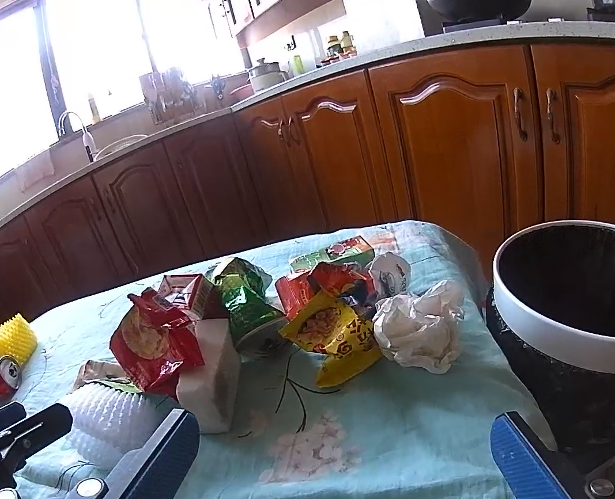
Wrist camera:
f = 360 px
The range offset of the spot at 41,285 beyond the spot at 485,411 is ninety-nine centimetres.
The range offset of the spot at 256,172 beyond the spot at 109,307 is one hundred six centimetres.
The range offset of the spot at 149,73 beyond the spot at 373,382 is one hundred thirty-eight centimetres.
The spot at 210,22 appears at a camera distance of one hundred eighty-one centimetres.
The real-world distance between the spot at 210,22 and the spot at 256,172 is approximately one hundred sixteen centimetres.
